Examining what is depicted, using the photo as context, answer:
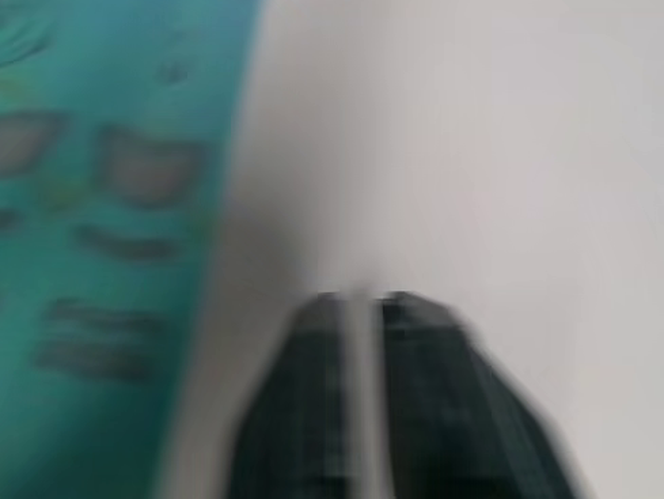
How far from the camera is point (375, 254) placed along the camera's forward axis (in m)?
0.10

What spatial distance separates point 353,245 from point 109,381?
5.0 centimetres

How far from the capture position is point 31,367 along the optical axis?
0.285 feet

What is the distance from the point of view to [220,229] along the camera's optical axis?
4.00 inches

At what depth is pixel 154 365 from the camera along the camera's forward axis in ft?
0.29

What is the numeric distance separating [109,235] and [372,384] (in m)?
0.06

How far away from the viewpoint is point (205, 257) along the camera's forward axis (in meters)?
0.10

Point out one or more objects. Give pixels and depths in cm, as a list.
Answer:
- teal cover (61, 244): 9.5 cm

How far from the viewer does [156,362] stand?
0.295 ft

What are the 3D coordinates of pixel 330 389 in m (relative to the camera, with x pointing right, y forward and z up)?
(0.000, 0.067, -0.018)

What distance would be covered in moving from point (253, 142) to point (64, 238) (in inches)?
1.61

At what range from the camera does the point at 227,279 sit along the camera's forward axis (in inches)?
3.85

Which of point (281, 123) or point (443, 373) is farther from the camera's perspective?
point (281, 123)

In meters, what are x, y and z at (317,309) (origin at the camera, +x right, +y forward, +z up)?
(-0.002, 0.082, -0.009)

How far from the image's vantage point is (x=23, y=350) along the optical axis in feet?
0.29

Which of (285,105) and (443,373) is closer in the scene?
(443,373)

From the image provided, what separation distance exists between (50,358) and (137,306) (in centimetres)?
1.7
